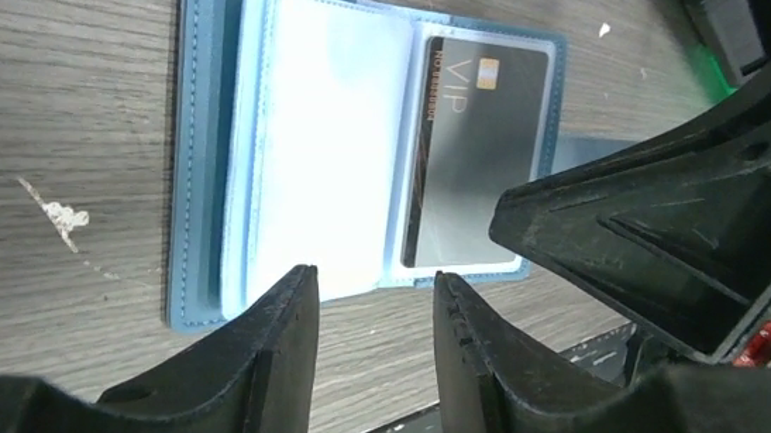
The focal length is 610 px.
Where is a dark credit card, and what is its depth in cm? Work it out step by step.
Position in the image: (485, 76)
Edges: (462, 263), (489, 44)
Size in the image = √((489 - 462)² + (263 - 44)²) = 221 px
Physical size ≈ 8.6 cm
Depth = focal length × physical size / size in the image = 610 × 8.6 / 221 = 23.7 cm
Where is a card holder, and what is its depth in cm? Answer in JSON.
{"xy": [257, 203], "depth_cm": 17.7}
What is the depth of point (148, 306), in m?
0.17
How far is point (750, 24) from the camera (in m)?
0.36
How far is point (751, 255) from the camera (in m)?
0.18
